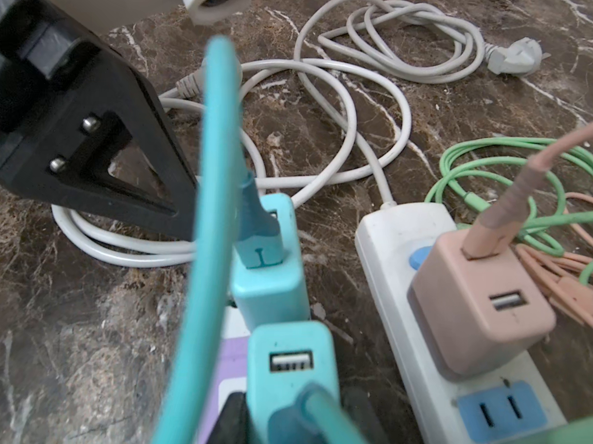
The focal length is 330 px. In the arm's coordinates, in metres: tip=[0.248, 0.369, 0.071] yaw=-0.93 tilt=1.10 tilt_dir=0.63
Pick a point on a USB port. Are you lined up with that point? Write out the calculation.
USB port: at (283, 362)
Spot straight below the gripper: (293, 409)
Gap right in the picture ≈ -0.003 m
Gap up in the picture ≈ 0.010 m
Picture right, in the arm's axes = (cos(yaw), sin(yaw)) = (cos(-0.93), sin(-0.93)) = (0.598, -0.802)
Picture up, in the arm's axes = (-sin(yaw), cos(yaw)) = (0.802, 0.598)
Move = gap right × picture right + gap up × picture up = -0.003 × (0.598, -0.802) + 0.010 × (0.802, 0.598) = (0.006, 0.008) m
Target = tip + move = (0.248, 0.369) + (0.006, 0.008) = (0.254, 0.377) m
Distance to move = √(0.006² + 0.008²) = 0.010 m
Lined up (within 0.02 m)? 0.010 < 0.02, so yes
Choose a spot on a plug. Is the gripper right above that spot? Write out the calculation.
Plug: at (484, 309)
Spot straight below the gripper: (293, 409)
Gap right in the picture ≈ 0.061 m
Gap up in the picture ≈ 0.025 m
Picture right, in the arm's axes = (cos(yaw), sin(yaw)) = (cos(-0.93), sin(-0.93)) = (0.598, -0.802)
Picture up, in the arm's axes = (-sin(yaw), cos(yaw)) = (0.802, 0.598)
Move = gap right × picture right + gap up × picture up = 0.061 × (0.598, -0.802) + 0.025 × (0.802, 0.598) = (0.057, -0.034) m
Target = tip + move = (0.248, 0.369) + (0.057, -0.034) = (0.305, 0.335) m
Distance to move = √(0.057² + (-0.034)²) = 0.066 m
Lined up (within 0.02 m)? 0.066 ≥ 0.02, so no
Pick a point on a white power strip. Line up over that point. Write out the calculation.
White power strip: at (399, 230)
Spot straight below the gripper: (293, 409)
Gap right in the picture ≈ 0.059 m
Gap up in the picture ≈ 0.087 m
Picture right, in the arm's axes = (cos(yaw), sin(yaw)) = (cos(-0.93), sin(-0.93)) = (0.598, -0.802)
Picture up, in the arm's axes = (-sin(yaw), cos(yaw)) = (0.802, 0.598)
Move = gap right × picture right + gap up × picture up = 0.059 × (0.598, -0.802) + 0.087 × (0.802, 0.598) = (0.105, 0.005) m
Target = tip + move = (0.248, 0.369) + (0.105, 0.005) = (0.353, 0.374) m
Distance to move = √(0.105² + 0.005²) = 0.105 m
Lined up to begin with (within 0.02 m)? 0.105 ≥ 0.02, so no
